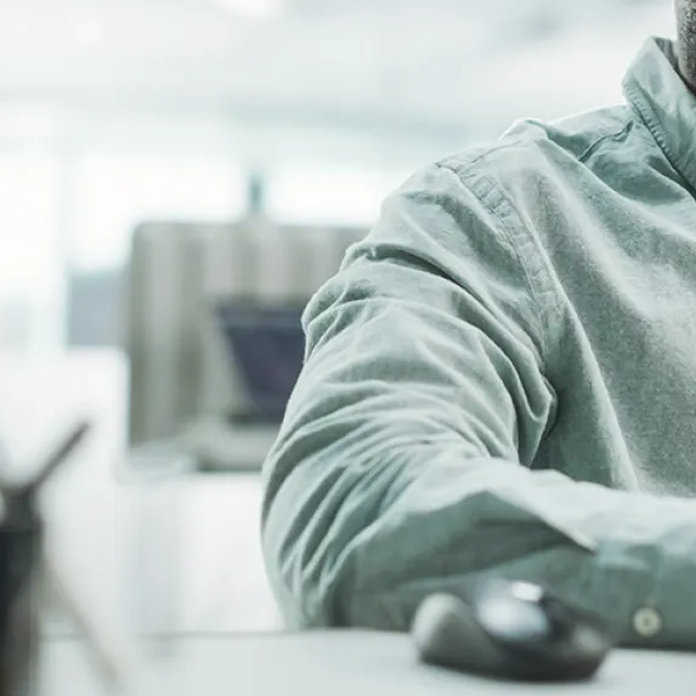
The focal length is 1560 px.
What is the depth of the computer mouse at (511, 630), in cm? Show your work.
Edge pixels: (412, 618), (611, 647)
Actual size ≈ 9.4 cm
Size in the image = sqrt((611 - 412)^2 + (647 - 618)^2) = 201 px
Distance = focal length * actual size / size in the image = 1560 * 9.4 / 201 = 73.0 cm
